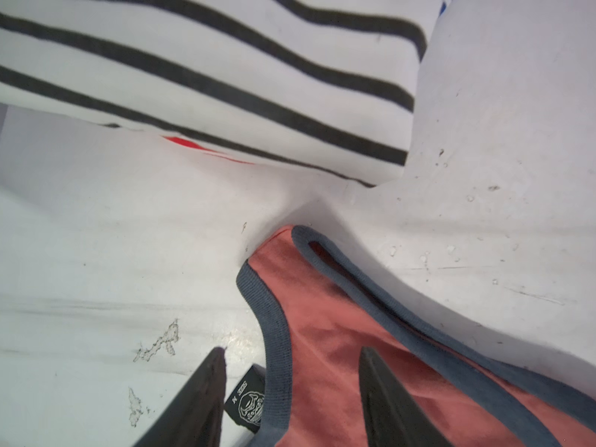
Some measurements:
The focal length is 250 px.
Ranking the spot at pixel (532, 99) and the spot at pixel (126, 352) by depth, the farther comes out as the spot at pixel (126, 352).
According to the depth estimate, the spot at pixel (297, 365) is 167mm from the camera.
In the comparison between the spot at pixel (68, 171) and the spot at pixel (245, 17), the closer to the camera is the spot at pixel (245, 17).
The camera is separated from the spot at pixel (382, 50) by 84mm.
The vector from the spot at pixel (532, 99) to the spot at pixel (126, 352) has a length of 307mm.
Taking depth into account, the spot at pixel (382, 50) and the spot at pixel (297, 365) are 167mm apart.
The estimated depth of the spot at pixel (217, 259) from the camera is 173mm.
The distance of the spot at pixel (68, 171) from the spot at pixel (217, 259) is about 129mm.
